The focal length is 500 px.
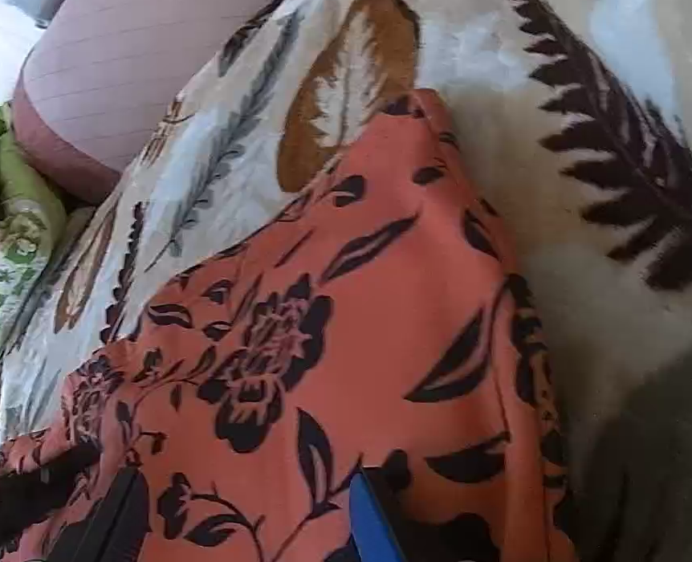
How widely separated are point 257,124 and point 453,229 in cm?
24.5

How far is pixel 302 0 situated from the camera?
40.9 centimetres

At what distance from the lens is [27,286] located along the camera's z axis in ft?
1.778

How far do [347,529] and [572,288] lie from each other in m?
0.099

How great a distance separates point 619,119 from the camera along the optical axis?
0.156 metres

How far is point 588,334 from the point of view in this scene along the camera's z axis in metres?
0.136

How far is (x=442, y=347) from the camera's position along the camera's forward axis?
0.130m

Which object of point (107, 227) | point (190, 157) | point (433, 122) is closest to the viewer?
point (433, 122)

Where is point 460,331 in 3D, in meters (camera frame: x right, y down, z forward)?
(0.031, 0.013, 0.129)

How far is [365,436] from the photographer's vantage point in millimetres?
129

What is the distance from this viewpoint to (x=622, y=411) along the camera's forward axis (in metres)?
0.118

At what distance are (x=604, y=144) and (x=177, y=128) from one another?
428 mm

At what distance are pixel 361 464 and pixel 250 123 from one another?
0.297 metres

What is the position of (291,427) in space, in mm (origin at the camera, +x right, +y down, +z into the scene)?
(-16, 45, 147)

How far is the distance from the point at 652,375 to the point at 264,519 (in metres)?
0.123

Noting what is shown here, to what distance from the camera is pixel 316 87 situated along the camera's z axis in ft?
1.028

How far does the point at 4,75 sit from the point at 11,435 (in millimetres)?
680

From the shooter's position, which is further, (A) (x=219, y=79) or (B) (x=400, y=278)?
(A) (x=219, y=79)

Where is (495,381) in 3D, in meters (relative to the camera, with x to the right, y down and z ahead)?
(0.037, 0.023, 0.116)

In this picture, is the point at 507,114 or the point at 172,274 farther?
the point at 172,274

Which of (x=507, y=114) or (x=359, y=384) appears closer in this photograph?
(x=359, y=384)

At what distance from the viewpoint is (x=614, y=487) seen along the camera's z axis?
110 mm

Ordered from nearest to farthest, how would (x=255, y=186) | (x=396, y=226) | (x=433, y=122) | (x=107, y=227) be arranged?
(x=396, y=226), (x=433, y=122), (x=255, y=186), (x=107, y=227)
